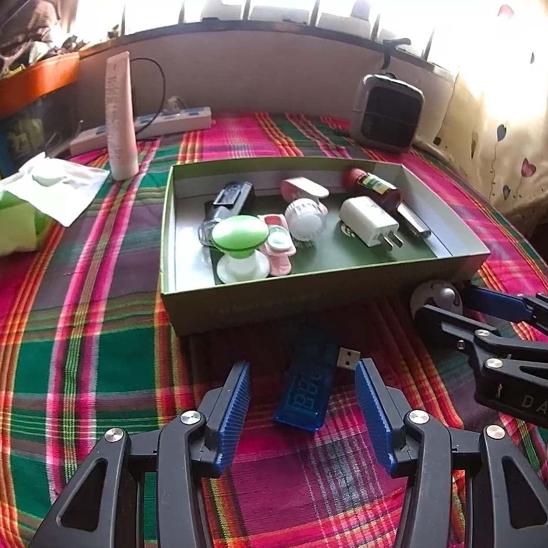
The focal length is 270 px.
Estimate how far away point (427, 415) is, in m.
0.075
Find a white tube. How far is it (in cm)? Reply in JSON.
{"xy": [127, 170], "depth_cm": 22.5}
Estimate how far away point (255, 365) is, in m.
0.135
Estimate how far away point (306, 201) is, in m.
0.186
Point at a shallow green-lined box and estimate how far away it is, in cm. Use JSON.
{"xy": [335, 272], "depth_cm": 13.2}
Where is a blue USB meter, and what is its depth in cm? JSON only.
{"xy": [303, 402], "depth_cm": 11.3}
